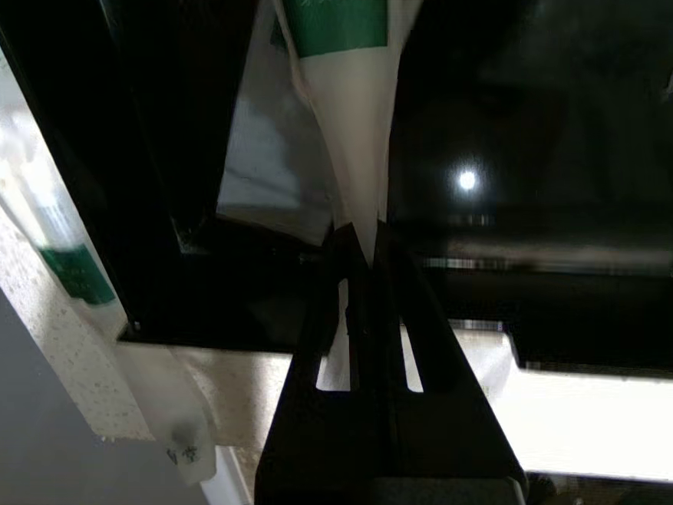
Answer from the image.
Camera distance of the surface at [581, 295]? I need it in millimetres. 167 millimetres.
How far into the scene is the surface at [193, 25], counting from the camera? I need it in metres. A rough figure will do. 0.15 metres.
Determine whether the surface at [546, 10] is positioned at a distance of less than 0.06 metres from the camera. No.
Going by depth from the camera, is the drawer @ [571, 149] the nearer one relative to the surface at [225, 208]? Yes.
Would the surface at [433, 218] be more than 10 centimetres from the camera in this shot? Yes.
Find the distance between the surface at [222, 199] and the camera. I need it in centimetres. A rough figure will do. 18 centimetres.
